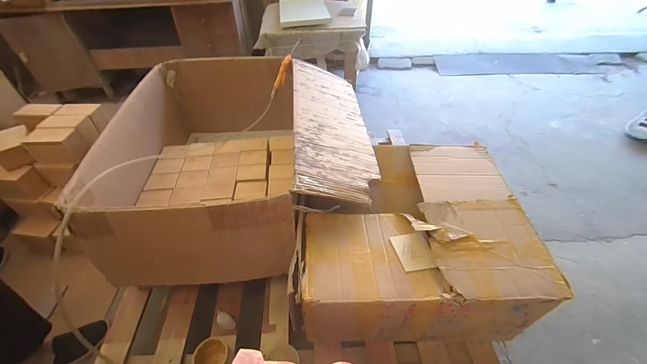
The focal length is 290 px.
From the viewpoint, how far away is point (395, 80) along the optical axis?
2.265 m

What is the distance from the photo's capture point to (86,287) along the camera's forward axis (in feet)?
3.396

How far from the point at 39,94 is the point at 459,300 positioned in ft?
9.113

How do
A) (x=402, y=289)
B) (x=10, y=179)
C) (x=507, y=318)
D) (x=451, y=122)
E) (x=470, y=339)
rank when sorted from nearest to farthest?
(x=402, y=289) < (x=507, y=318) < (x=470, y=339) < (x=10, y=179) < (x=451, y=122)

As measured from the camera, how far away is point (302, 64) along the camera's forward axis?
3.915 ft

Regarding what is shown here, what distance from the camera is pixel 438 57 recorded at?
242.0 cm

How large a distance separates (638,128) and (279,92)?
2.104 metres

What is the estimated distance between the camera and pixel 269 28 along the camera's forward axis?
1680 mm

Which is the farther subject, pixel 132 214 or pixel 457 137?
pixel 457 137

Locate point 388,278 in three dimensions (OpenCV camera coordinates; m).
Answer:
(0.139, 0.206, 0.620)

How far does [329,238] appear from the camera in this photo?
71.1 centimetres

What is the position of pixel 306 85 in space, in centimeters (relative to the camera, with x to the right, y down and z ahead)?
(-6.2, -34.7, 104.8)

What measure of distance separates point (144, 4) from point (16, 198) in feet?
3.852

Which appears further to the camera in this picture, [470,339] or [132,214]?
[470,339]

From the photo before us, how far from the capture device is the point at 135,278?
0.774m

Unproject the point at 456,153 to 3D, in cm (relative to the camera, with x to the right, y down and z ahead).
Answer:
(41.5, -8.9, 90.5)

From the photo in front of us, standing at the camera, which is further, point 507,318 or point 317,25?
point 317,25

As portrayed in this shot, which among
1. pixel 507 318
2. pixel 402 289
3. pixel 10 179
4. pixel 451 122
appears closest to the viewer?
pixel 402 289

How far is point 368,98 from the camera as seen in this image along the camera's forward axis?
77.13 inches

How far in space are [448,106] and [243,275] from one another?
68.28 inches

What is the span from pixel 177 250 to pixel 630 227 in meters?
1.793

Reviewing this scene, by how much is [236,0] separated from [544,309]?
2.087 metres

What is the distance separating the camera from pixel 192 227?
679 mm
